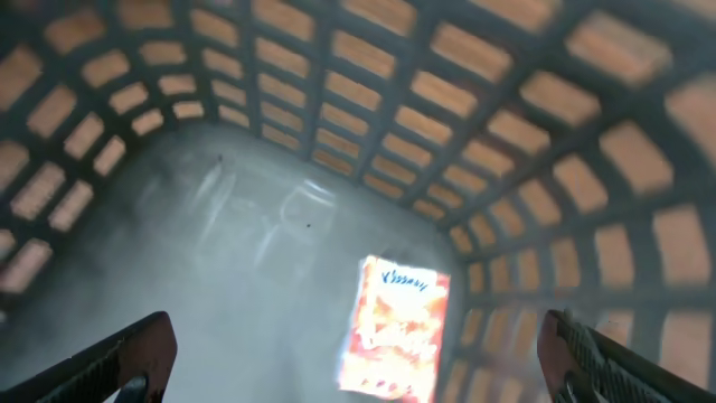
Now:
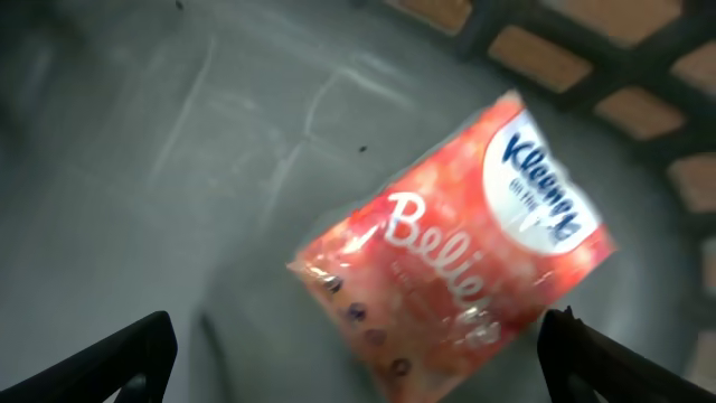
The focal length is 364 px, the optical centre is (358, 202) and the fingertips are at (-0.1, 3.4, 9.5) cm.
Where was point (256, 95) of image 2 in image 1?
[255, 199]
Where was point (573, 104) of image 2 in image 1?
[404, 205]
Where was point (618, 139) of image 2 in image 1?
[427, 221]
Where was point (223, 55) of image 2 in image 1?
[239, 181]
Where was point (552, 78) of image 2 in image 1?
[391, 194]
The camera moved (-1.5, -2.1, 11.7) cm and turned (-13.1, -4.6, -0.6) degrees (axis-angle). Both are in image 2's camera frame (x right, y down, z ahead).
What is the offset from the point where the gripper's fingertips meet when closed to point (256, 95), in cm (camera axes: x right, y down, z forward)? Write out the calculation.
Match in image 1: (255, 199)
Lens distortion: small
Corrected for the turn = (255, 199) rotated by (13.1, 4.6, 0.6) degrees = (284, 114)
Shift in x = 284 - 256 = 28 px
Pixels from centre = 284 - 358 = -74 px
Depth = (focal length * move right - pixels from centre * move ahead) / shift = (364 * (-1.5) - (-74) * 11.7) / 28 = (-546 - (-865.8)) / 28 = 319.8 / 28 = 11.4 cm
Right of the camera = (x - centre x) * depth / focal length = (256 - 358) * 11.4 / 364 = -3.2 cm
Down from the camera = (y - centre y) * depth / focal length = (95 - 202) * 11.4 / 364 = -3.4 cm
From the fingertips = (right, down, depth) - fingertips = (-3.2, -3.4, 11.4) - (-0.1, 3.4, 9.5) = (-3.1, -6.8, 1.9) cm
If I closed now, would that point be between the fingertips? no
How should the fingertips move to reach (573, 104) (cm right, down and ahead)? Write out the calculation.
Match in image 1: (404, 205)
Lens distortion: small
Corrected for the turn = (404, 205) rotated by (13.1, 4.6, 0.6) degrees = (436, 121)
Shift in x = 436 - 573 = -137 px
Pixels from centre = 436 - 358 = 78 px
Depth = (focal length * move right - pixels from centre * move ahead) / shift = (364 * (-1.5) - 78 * 11.7) / (-137) = (-546 - 912.6) / (-137) = -1458.6 / (-137) = 10.6 cm
Right of the camera = (x - centre x) * depth / focal length = (573 - 358) * 10.6 / 364 = 6.3 cm
Down from the camera = (y - centre y) * depth / focal length = (104 - 202) * 10.6 / 364 = -2.9 cm
From the fingertips = (right, down, depth) - fingertips = (6.3, -2.9, 10.6) - (-0.1, 3.4, 9.5) = (6.4, -6.3, 1.1) cm
If I closed now, would that point be between the fingertips? no
